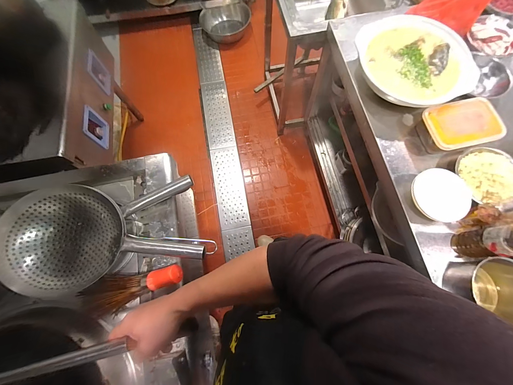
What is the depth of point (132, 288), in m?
0.584
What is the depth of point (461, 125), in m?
0.679
